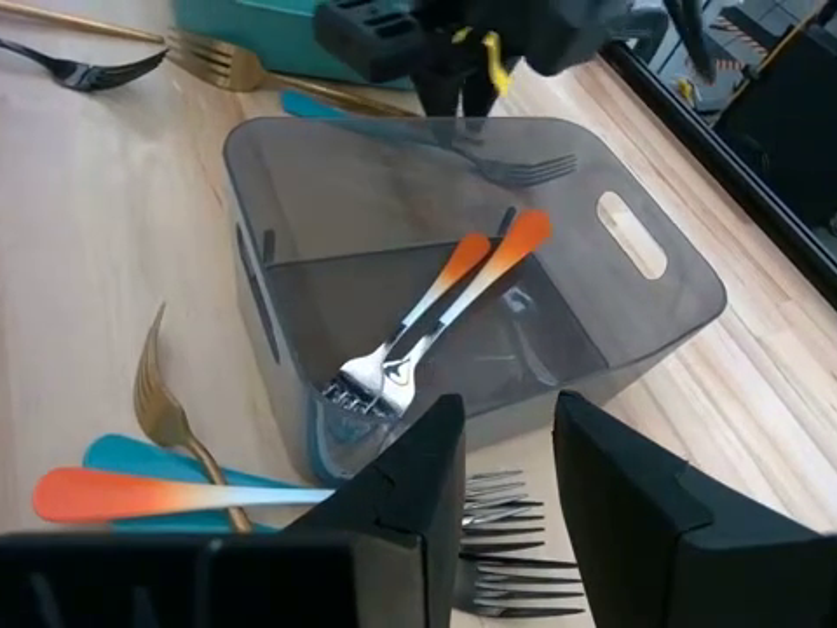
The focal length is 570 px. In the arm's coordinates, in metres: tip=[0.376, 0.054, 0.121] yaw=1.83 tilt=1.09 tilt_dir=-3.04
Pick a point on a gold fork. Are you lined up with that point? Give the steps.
Gold fork: at (161, 416)
Spot straight below the gripper: (379, 599)
Error right in the image ≈ -0.092 m
Error up in the image ≈ 0.055 m
Image right, in the arm's axes = (cos(yaw), sin(yaw)) = (cos(1.83), sin(1.83)) = (-0.256, 0.967)
Image up, in the arm's axes = (-sin(yaw), cos(yaw)) = (-0.967, -0.256)
Move = error right × image right + error up × image up = -0.092 × (-0.256, 0.967) + 0.055 × (-0.967, -0.256) = (-0.030, -0.103) m
Goal = tip + move = (0.376, 0.054) + (-0.030, -0.103) = (0.346, -0.049) m
Distance to move = √((-0.030)² + (-0.103)²) = 0.107 m
Lined up (within 0.02 m)? 0.107 ≥ 0.02, so no
